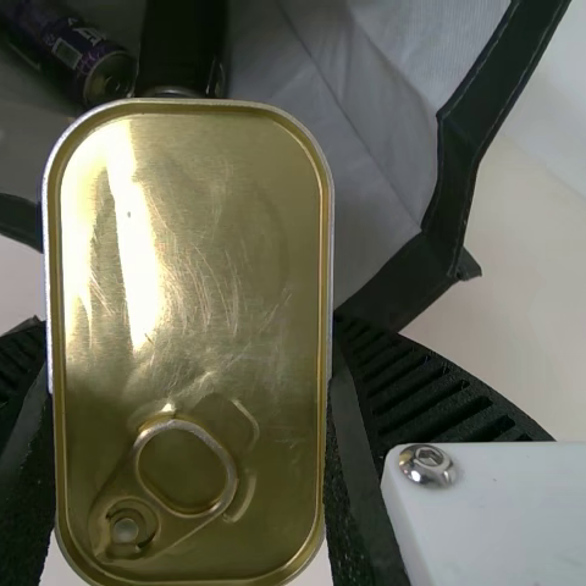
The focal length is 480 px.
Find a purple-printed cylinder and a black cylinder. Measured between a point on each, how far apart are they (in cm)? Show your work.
Purple-printed cylinder: pixel (64, 47), depth ≈ 33.8 cm
Black cylinder: pixel (182, 50), depth ≈ 33.6 cm
Difference in the image plane ≈ 8.5 cm
Depth difference = 33.8 − 33.6 = 0.2 cm
Straight-line distance = √(difference in the image plane² + depth difference²) = √(8.5² + 0.2²) = 8.5 cm
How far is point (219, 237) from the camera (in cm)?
8.9
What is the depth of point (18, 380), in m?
0.089
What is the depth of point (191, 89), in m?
0.332
